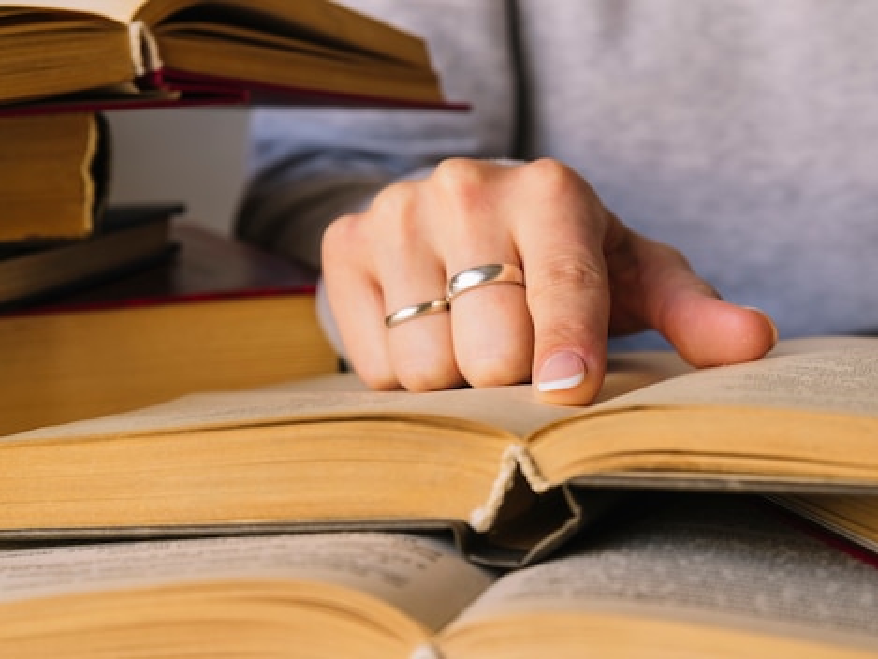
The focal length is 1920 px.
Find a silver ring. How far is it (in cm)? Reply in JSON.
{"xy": [483, 278], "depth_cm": 47.6}
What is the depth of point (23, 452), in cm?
43.2
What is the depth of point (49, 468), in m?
0.428
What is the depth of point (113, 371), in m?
0.560
